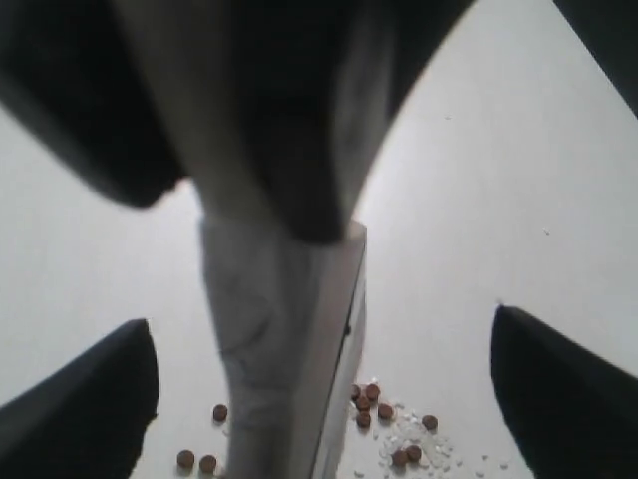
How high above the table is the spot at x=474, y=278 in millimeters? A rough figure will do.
0 mm.
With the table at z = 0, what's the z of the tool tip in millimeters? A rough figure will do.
139 mm.
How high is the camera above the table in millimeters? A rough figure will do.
248 mm.
